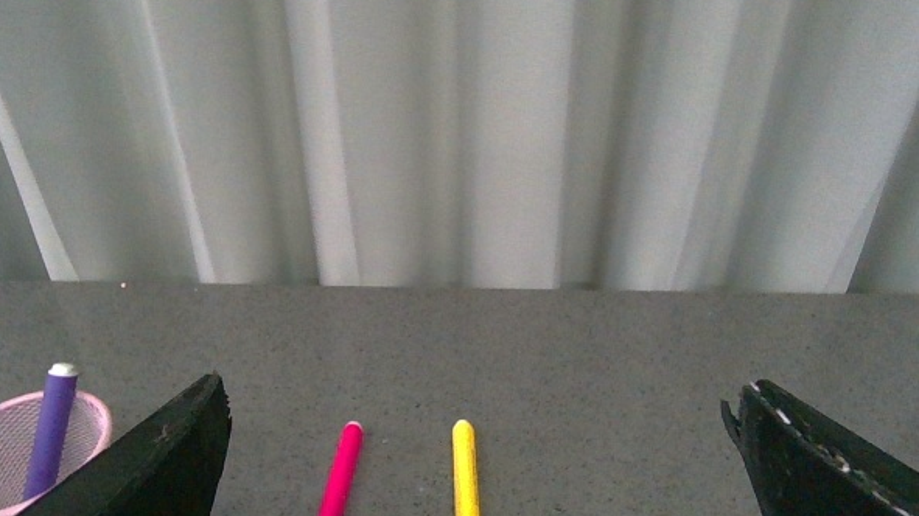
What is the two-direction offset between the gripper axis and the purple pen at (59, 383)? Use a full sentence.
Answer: The in-plane displacement from the gripper axis to the purple pen at (59, 383) amounts to 21.6 centimeters to the left and 16.9 centimeters down.
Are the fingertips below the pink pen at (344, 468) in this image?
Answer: No.
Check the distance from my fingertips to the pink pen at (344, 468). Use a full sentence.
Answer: From the fingertips, the distance to the pink pen at (344, 468) comes to 35.2 centimeters.
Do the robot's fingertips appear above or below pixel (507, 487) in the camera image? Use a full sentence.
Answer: In the camera image, the robot's fingertips are above pixel (507, 487).
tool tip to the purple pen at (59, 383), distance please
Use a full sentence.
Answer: The gap between the jaw tips and the purple pen at (59, 383) is about 33.6 centimeters.
